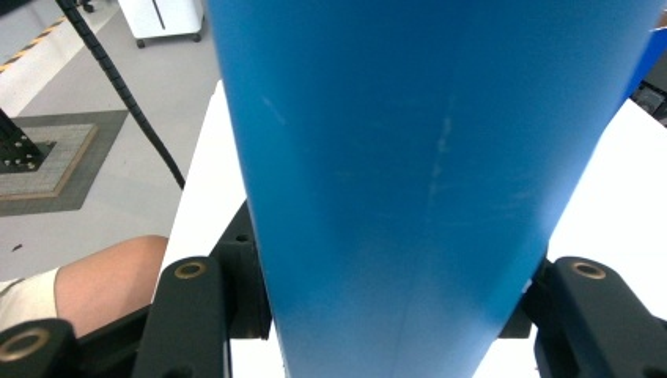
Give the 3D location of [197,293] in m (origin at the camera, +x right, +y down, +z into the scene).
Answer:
(-0.026, 0.020, 0.065)

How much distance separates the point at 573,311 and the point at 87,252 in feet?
4.268

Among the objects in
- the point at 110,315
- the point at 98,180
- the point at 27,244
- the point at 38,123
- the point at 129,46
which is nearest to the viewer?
the point at 110,315

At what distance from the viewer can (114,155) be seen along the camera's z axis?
1.362 metres

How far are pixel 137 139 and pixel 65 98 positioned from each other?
58.3 cm

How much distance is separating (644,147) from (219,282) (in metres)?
0.502

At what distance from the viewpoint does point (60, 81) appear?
5.834 feet

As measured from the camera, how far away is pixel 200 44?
2061mm

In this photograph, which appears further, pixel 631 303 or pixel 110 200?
pixel 110 200

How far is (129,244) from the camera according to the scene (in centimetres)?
38.7

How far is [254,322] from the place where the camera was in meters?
0.080

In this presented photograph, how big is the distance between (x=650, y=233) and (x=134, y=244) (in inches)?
20.51

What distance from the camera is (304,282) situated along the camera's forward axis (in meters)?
0.061

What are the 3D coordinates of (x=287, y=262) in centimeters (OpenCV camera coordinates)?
(-0.8, 1.3, 6.0)

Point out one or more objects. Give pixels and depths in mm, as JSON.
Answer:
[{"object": "bottle", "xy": [425, 172], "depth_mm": 43}]

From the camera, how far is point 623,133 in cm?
40.8

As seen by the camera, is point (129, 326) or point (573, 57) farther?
point (129, 326)

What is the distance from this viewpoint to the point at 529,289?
7.7 centimetres
